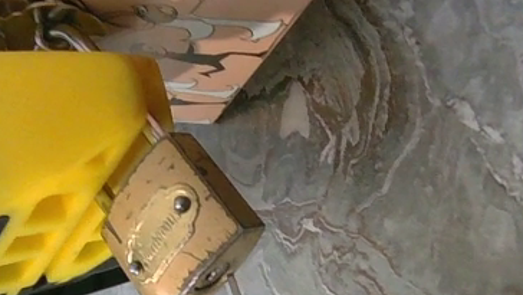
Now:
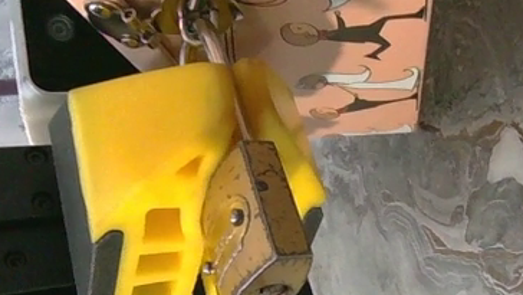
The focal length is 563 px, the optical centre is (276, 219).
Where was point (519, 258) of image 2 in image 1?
[301, 209]
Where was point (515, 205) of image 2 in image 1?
[299, 157]
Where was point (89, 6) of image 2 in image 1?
moved
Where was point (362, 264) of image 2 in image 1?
hidden
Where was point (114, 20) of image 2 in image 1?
moved
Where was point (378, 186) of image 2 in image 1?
hidden
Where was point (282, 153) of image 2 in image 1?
moved
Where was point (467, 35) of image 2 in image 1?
out of view
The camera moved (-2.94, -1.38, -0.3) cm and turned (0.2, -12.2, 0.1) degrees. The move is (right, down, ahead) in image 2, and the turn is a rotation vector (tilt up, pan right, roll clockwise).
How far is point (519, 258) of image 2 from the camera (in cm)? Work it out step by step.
In image 1: (301, 209)
Lens distortion: small
Without the rotation = (301, 209) rotated by (-0.2, 12.2, -0.1) degrees = (424, 211)
Parallax in x = 424 - 519 = -95 px
Pixels from centre = 424 - 276 = 148 px
Depth = (focal length * move right - pixels from centre * move ahead) / parallax = (563 * (-2.94) - 148 * (-0.3)) / (-95) = (-1655.22 - (-44.4)) / (-95) = -1610.82 / (-95) = 17.0 cm
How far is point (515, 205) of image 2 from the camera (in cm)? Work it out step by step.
In image 1: (299, 157)
Lens distortion: small
Without the rotation = (299, 157) rotated by (-0.2, 12.2, -0.1) degrees = (422, 157)
Parallax in x = 422 - 515 = -93 px
Pixels from centre = 422 - 276 = 146 px
Depth = (focal length * move right - pixels from centre * move ahead) / parallax = (563 * (-2.94) - 146 * (-0.3)) / (-93) = (-1655.22 - (-43.8)) / (-93) = -1611.42 / (-93) = 17.3 cm
